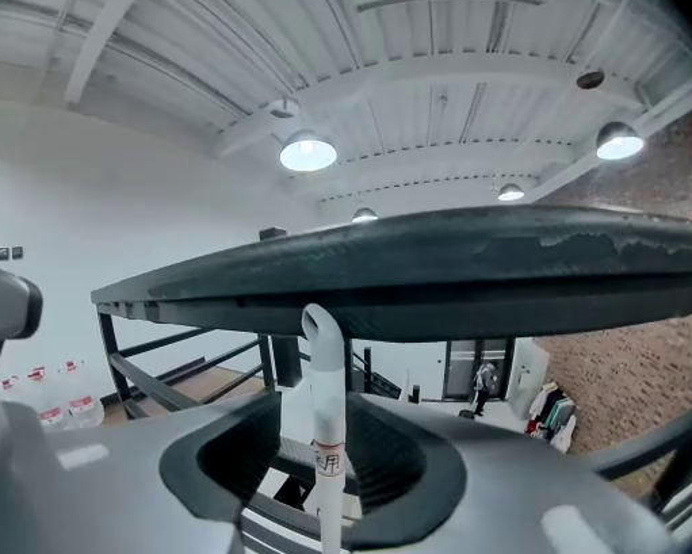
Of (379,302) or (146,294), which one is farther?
(146,294)

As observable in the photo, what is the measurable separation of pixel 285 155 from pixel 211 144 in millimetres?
1508

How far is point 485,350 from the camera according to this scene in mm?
4816

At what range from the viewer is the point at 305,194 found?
468.9cm

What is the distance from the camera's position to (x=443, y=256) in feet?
0.33

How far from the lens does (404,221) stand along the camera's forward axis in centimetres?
11.0

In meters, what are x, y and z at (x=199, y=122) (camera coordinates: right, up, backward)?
(-1.739, 1.998, -1.855)

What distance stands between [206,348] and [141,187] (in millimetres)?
1906

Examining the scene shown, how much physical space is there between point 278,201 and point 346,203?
90.68 inches

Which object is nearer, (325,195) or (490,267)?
(490,267)

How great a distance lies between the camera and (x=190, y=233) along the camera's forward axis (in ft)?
6.17

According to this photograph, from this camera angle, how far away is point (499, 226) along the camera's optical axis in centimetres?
9.1

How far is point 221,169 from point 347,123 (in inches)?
73.18

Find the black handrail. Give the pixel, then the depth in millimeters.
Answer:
[494, 264], 92 millimeters

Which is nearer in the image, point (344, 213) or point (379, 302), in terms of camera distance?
point (379, 302)

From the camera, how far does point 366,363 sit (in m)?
3.98

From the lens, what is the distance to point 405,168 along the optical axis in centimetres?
350.0

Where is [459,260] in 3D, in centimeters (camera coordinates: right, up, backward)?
(5.6, 0.8, -9.7)
